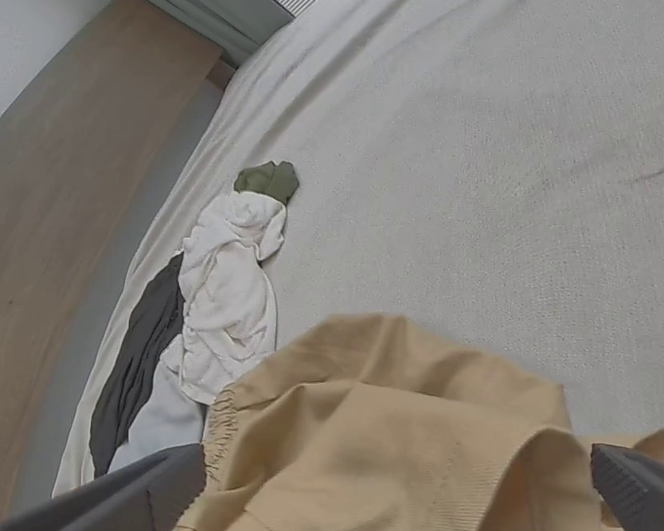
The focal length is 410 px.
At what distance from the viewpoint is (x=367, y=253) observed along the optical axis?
1.042 ft

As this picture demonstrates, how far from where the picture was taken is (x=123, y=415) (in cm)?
48.3

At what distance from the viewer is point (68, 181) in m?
0.926

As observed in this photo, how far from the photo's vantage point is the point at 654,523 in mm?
57

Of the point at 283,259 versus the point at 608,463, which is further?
the point at 283,259

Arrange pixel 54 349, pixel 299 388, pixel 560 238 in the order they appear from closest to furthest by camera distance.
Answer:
pixel 560 238 → pixel 299 388 → pixel 54 349

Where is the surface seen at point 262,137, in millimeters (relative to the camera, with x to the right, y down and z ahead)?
(-111, -197, 628)

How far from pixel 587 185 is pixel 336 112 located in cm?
35.7

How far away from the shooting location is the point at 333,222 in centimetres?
37.8

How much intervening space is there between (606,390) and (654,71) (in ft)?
0.604

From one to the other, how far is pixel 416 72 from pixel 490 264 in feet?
0.838

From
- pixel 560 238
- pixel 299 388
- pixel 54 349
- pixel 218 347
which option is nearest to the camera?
pixel 560 238

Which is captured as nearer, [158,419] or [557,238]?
[557,238]

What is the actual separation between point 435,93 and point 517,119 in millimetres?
112

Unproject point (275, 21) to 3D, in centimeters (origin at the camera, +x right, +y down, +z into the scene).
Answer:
(-19.7, -75.5, 117.7)

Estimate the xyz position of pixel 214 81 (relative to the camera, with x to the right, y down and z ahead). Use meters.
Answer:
(-0.423, -0.631, 1.357)

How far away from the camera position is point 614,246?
0.544ft

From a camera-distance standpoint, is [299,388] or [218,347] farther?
[218,347]

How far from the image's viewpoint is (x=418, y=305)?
252 mm

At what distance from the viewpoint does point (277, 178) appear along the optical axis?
481mm

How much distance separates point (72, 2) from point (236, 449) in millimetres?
1492

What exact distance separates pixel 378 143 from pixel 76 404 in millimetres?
863

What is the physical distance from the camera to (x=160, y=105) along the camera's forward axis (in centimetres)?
112.9
